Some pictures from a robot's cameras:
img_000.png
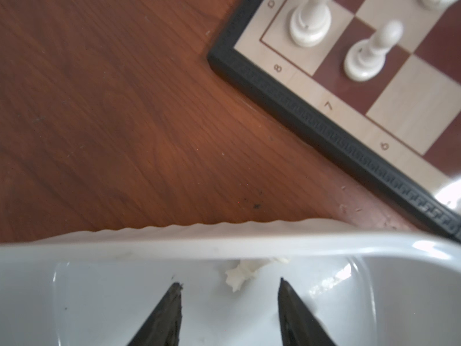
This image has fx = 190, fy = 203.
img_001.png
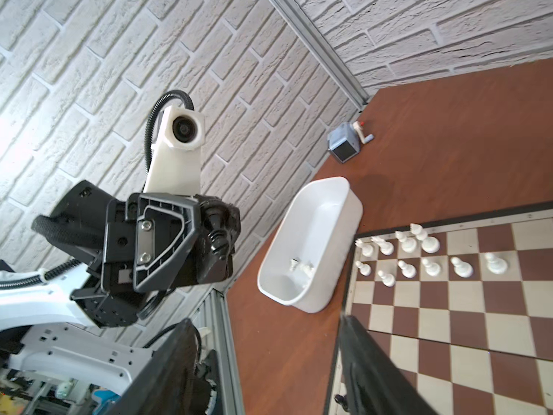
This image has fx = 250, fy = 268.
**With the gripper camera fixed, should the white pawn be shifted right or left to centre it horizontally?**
left

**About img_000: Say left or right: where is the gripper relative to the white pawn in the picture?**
left

